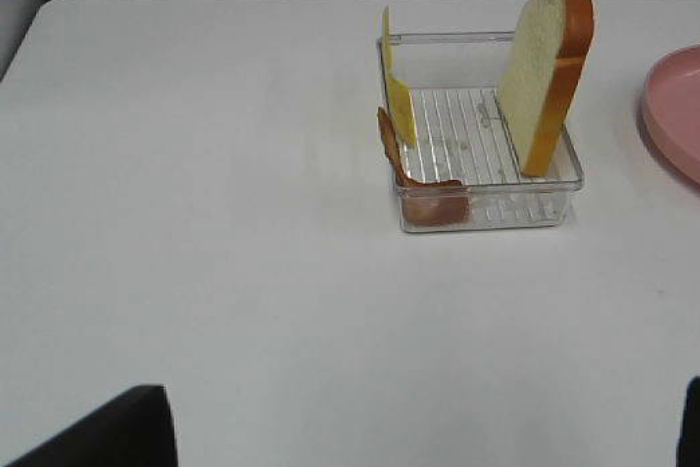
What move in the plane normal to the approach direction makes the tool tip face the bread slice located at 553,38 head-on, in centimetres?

9.3 cm right and 4.9 cm up should do it.

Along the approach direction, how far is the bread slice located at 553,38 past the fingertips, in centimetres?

38.1 cm from the fingertips.

